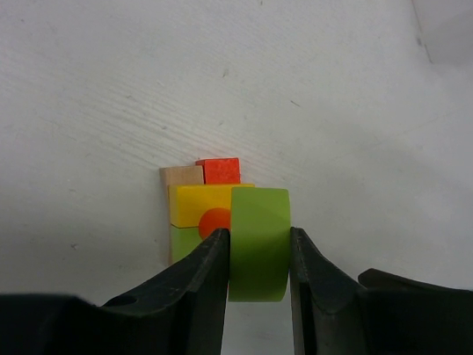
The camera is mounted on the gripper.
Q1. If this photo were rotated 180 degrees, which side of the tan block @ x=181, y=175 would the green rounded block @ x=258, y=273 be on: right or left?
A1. left

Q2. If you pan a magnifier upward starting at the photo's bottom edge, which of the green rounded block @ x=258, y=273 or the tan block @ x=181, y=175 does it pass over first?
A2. the green rounded block

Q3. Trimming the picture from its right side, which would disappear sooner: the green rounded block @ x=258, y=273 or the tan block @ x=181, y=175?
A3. the green rounded block

